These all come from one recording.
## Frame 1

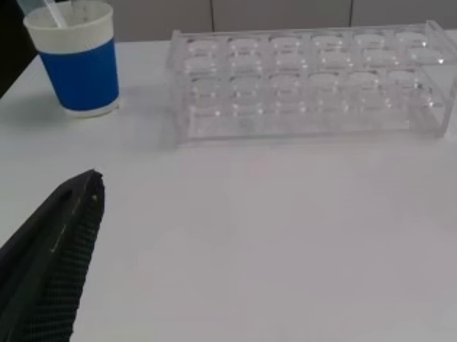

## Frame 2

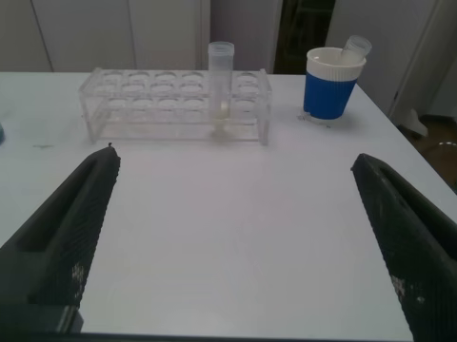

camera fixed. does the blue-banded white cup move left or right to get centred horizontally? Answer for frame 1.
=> right
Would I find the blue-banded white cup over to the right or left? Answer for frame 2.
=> right
